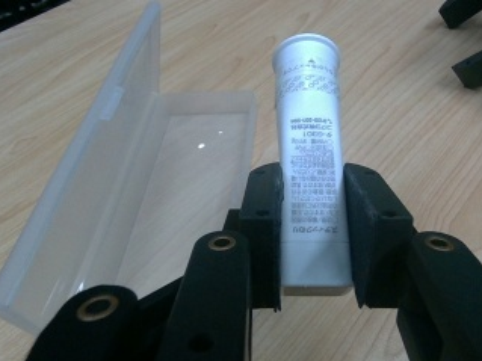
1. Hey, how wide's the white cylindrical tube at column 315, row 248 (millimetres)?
19 mm.
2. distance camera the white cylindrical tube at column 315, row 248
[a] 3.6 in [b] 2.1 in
a
